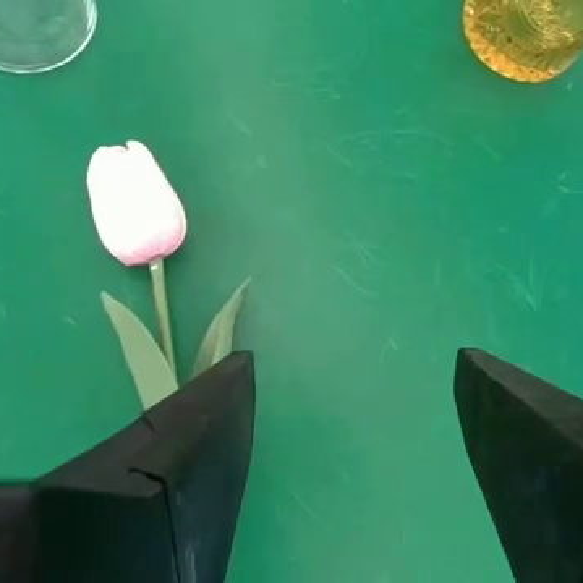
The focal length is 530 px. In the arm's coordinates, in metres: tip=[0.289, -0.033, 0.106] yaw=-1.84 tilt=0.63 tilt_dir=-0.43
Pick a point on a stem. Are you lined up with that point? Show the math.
Stem: at (159, 264)
Where the gripper would land if lowered vertically: (294, 402)
Gap right in the picture ≈ -0.055 m
Gap up in the picture ≈ 0.053 m
Picture right, in the arm's axes = (cos(yaw), sin(yaw)) = (cos(-1.84), sin(-1.84)) = (-0.266, -0.964)
Picture up, in the arm's axes = (-sin(yaw), cos(yaw)) = (0.964, -0.266)
Move = gap right * picture right + gap up * picture up = -0.055 * (-0.266, -0.964) + 0.053 * (0.964, -0.266) = (0.066, 0.039) m
New position = tip + move = (0.289, -0.033) + (0.066, 0.039) = (0.355, 0.006) m
Length of the move = sqrt(0.066^2 + 0.039^2) = 0.077 m
Lined up (within 0.02 m)? 0.077 >= 0.02, so no
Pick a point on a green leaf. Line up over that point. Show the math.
Green leaf: at (144, 357)
Where the gripper would land if lowered vertically: (294, 402)
Gap right in the picture ≈ -0.060 m
Gap up in the picture ≈ 0.017 m
Picture right, in the arm's axes = (cos(yaw), sin(yaw)) = (cos(-1.84), sin(-1.84)) = (-0.266, -0.964)
Picture up, in the arm's axes = (-sin(yaw), cos(yaw)) = (0.964, -0.266)
Move = gap right * picture right + gap up * picture up = -0.060 * (-0.266, -0.964) + 0.017 * (0.964, -0.266) = (0.032, 0.053) m
New position = tip + move = (0.289, -0.033) + (0.032, 0.053) = (0.321, 0.020) m
Length of the move = sqrt(0.032^2 + 0.053^2) = 0.062 m
Lined up before moving (within 0.02 m)? 0.062 >= 0.02, so no
